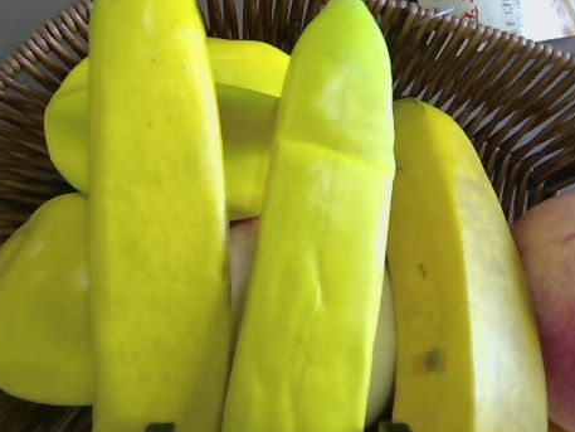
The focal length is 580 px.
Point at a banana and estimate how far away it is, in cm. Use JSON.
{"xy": [468, 379], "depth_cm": 15.0}
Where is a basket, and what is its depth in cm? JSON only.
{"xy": [541, 111], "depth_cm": 22.9}
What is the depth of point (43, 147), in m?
0.239
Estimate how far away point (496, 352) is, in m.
0.154
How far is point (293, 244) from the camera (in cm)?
14.5
